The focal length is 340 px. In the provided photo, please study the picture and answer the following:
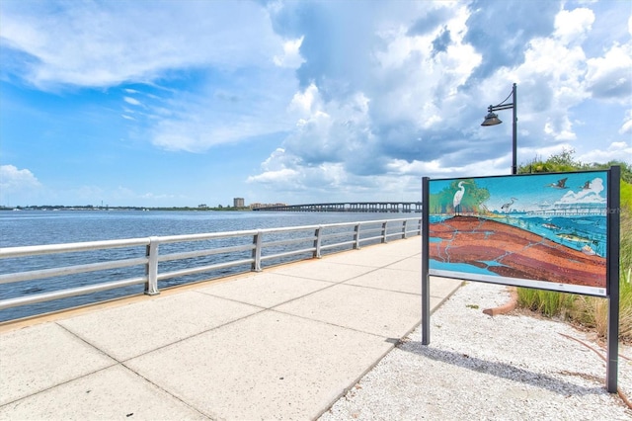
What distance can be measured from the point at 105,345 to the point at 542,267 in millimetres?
4822

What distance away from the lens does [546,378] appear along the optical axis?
10.9ft

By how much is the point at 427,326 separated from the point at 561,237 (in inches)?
67.1

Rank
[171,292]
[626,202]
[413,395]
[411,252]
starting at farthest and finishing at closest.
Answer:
[411,252]
[626,202]
[171,292]
[413,395]

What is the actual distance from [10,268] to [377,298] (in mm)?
20667

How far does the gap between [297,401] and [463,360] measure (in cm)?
196

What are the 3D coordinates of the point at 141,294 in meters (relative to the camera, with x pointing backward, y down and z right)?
(-6.15, 1.51, -3.12)

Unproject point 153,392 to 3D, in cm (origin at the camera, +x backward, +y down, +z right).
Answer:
(-297, 157, -140)

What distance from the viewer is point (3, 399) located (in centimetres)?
285

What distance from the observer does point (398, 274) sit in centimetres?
814

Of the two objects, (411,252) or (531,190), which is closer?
(531,190)

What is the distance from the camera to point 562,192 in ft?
11.0

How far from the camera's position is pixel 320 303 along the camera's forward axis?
5.66 meters

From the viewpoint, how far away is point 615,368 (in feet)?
10.1

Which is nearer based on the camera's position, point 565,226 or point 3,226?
point 565,226

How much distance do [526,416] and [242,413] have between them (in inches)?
88.3

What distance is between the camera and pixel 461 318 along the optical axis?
5.11 m

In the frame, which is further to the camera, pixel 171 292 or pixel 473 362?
pixel 171 292

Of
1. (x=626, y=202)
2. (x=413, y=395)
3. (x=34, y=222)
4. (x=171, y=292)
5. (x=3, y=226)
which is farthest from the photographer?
(x=34, y=222)

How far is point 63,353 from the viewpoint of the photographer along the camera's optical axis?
3709 mm

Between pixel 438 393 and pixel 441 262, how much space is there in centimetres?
150

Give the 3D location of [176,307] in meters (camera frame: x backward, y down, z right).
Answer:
(-5.38, 1.52, -2.19)

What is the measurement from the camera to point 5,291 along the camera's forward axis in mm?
13258
